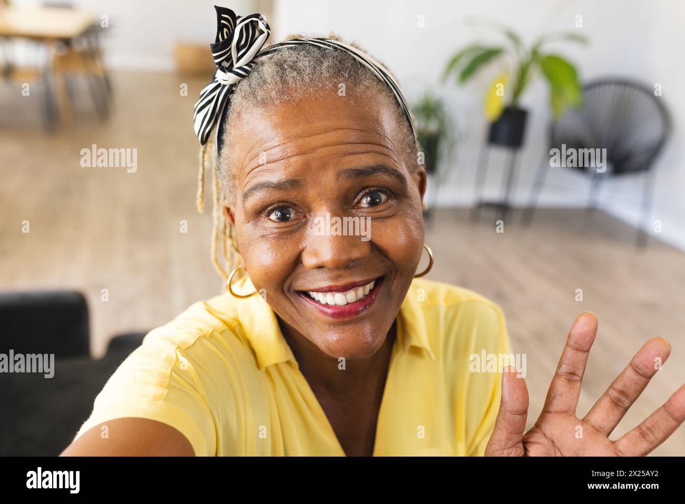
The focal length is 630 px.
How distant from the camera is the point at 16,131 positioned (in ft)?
21.0

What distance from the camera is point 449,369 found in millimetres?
1218

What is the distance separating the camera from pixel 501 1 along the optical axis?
4738mm

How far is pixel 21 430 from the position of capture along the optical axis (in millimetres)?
1606

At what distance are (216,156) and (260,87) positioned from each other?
0.22 meters

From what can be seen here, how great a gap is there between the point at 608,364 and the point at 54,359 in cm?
236

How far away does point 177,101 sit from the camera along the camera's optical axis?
8.31 metres

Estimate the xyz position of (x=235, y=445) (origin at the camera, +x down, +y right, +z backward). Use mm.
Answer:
(297, -164, -969)

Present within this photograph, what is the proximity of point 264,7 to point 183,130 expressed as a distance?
4.07 meters

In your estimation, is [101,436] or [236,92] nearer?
[101,436]

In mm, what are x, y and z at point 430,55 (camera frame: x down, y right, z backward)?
(-1480, 663, -4734)

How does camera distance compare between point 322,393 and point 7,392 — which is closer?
point 322,393

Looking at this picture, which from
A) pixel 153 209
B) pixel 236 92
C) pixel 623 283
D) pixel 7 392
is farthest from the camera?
pixel 153 209

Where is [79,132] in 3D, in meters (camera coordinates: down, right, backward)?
(-1.23, -2.70, -6.49)

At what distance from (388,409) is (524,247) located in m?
3.47

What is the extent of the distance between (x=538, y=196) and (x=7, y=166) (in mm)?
4482

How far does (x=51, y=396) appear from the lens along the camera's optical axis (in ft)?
5.65

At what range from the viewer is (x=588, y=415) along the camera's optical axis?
92 cm

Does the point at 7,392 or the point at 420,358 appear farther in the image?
the point at 7,392

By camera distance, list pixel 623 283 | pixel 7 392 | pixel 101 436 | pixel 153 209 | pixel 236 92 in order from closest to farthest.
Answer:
pixel 101 436, pixel 236 92, pixel 7 392, pixel 623 283, pixel 153 209

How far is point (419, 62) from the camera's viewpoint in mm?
4742

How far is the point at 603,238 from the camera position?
15.3ft
